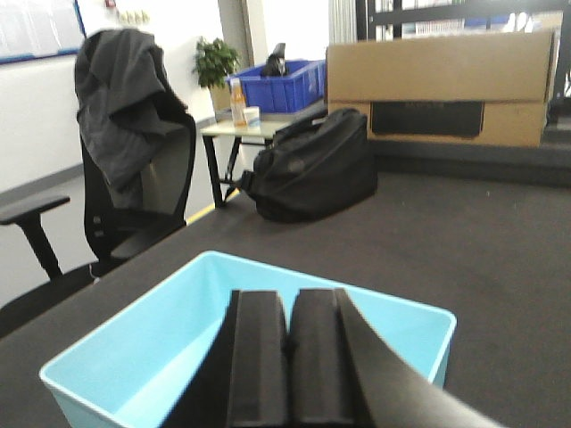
What's the depth of the open blue bin @ column 153, row 339 in this frame?

517 mm

In this picture, how far from the camera is the jacket @ column 135, row 160?

1435 mm

Checking: how far is the dark blue crate @ column 285, row 80 from my camera right now?

1978 mm

Give the 3D distance separating the dark blue crate @ column 285, row 80 and the open blue bin @ column 153, row 339.

1626 mm

Where along the depth axis is point column 407, row 176, counting from the camera?

1078 mm

Point column 305, row 89 is how far from the camera?

2115 mm

